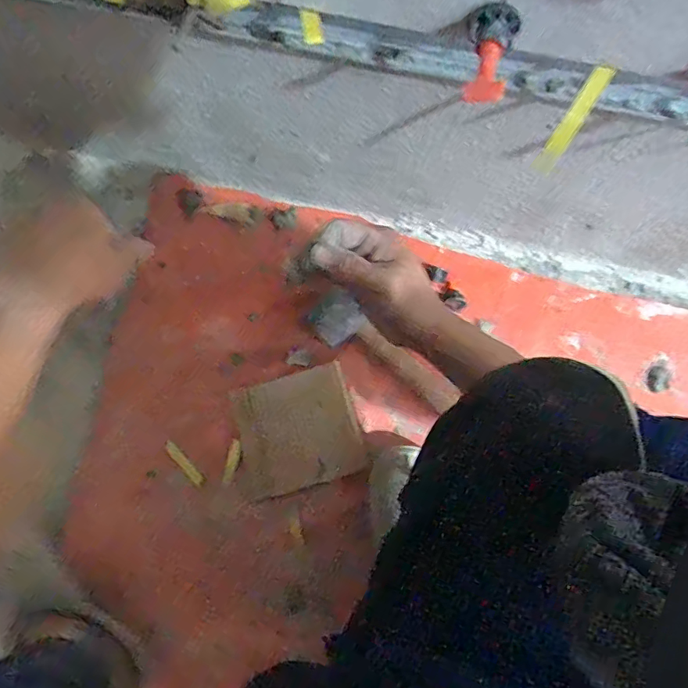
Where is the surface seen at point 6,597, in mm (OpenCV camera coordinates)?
(-363, 273, 549)

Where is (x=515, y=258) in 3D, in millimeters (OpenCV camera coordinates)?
(242, -121, 719)

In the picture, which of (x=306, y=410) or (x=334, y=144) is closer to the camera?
(x=334, y=144)

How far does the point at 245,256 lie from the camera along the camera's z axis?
0.746 metres

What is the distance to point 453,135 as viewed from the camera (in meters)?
0.490

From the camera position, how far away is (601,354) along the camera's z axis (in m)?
0.694

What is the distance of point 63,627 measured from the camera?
0.563 m

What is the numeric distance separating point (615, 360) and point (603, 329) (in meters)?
0.045

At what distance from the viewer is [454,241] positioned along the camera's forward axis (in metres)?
0.712

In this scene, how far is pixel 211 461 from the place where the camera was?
25.99 inches

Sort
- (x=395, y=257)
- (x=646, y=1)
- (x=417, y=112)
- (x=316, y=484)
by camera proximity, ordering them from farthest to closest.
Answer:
(x=316, y=484) → (x=417, y=112) → (x=395, y=257) → (x=646, y=1)

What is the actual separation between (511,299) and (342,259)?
0.410m

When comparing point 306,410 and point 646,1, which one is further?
point 306,410

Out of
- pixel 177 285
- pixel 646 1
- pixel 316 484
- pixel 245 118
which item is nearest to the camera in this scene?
pixel 646 1

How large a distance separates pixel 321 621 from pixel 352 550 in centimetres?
8.8

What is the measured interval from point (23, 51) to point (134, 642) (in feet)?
2.314

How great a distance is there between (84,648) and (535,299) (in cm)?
69.6

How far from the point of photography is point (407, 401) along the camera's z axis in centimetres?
67.1

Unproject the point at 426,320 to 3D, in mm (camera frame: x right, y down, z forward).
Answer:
(64, -19, 397)

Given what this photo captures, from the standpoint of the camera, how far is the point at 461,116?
459mm

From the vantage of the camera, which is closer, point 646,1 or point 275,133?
point 646,1

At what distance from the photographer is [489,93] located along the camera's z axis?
16.26 inches

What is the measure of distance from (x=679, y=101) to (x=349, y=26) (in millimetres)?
247
